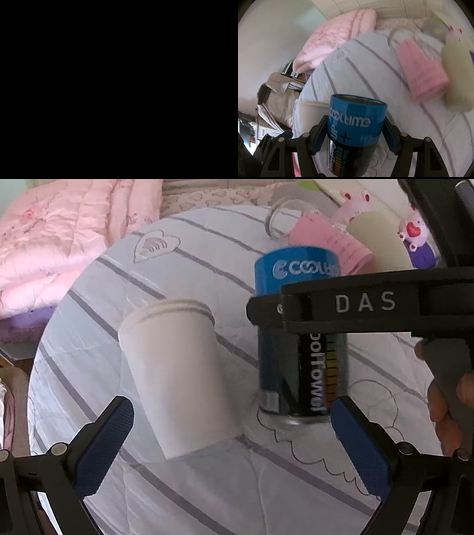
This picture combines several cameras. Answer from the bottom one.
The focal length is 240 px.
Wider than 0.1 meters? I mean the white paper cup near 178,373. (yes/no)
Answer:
No.
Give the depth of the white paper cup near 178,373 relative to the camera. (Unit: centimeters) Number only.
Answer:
13.4
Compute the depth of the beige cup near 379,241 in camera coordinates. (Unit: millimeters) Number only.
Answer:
231
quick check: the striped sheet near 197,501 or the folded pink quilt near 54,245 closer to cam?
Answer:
striped sheet
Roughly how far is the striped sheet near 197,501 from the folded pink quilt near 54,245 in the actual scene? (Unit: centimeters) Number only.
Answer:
75.7
